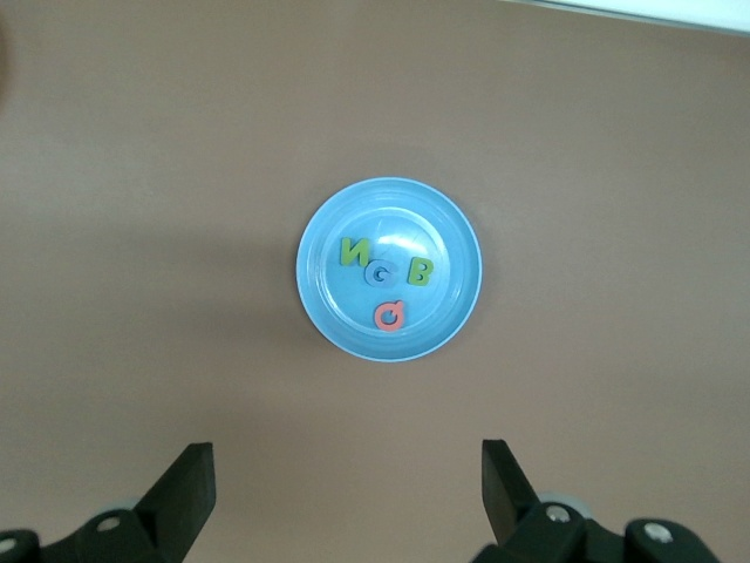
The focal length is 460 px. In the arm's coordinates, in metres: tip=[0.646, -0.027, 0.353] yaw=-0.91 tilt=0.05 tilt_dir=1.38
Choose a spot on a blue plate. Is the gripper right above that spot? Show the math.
Blue plate: at (389, 258)
Going straight down, the gripper lands at: (374, 312)
Gap right in the picture ≈ 0.017 m
Gap up in the picture ≈ 0.059 m
Picture right, in the arm's axes = (cos(yaw), sin(yaw)) = (cos(-0.91), sin(-0.91)) = (0.614, -0.790)
Picture up, in the arm's axes = (-sin(yaw), cos(yaw)) = (0.790, 0.614)
Move = gap right × picture right + gap up × picture up = 0.017 × (0.614, -0.790) + 0.059 × (0.790, 0.614) = (0.057, 0.023) m
New position = tip + move = (0.646, -0.027) + (0.057, 0.023) = (0.703, -0.004) m
Distance to move = √(0.057² + 0.023²) = 0.061 m
Lined up (within 0.02 m)? 0.061 ≥ 0.02, so no
